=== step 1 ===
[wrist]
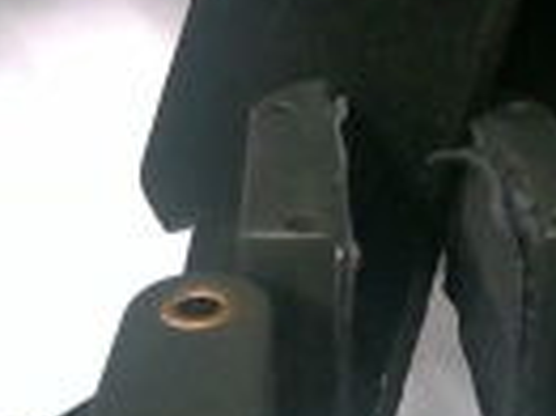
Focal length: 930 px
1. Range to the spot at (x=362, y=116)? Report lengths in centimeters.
9.9 cm
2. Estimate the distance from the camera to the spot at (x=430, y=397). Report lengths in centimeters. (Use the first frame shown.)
14.5 cm
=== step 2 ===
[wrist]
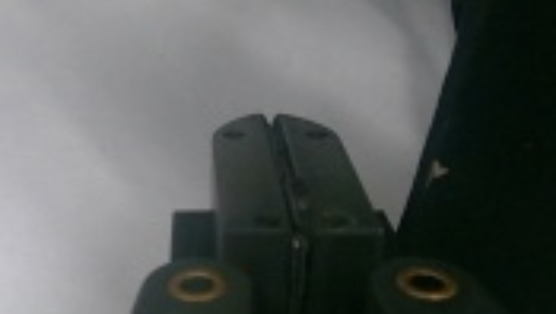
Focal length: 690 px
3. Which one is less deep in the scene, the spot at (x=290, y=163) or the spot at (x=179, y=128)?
The spot at (x=290, y=163)
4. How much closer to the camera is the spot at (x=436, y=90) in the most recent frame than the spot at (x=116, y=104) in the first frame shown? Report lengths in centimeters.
7.8 cm
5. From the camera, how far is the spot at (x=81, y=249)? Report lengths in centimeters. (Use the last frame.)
11.4 cm
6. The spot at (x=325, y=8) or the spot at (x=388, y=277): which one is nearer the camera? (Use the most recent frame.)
The spot at (x=388, y=277)
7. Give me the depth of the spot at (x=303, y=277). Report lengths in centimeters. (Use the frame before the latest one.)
7.4 cm
